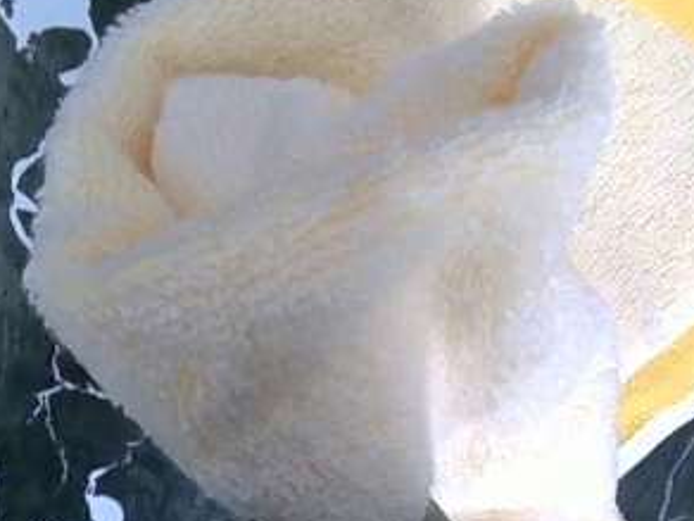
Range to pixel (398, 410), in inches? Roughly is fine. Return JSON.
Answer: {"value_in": 5}
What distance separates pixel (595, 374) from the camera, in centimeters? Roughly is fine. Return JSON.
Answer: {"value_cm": 14}
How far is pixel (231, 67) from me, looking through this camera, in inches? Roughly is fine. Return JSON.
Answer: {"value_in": 5}
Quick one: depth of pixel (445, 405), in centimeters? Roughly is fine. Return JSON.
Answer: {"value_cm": 13}
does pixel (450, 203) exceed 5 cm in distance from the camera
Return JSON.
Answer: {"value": true}
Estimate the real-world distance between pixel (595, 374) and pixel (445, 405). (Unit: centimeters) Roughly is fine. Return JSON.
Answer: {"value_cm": 3}
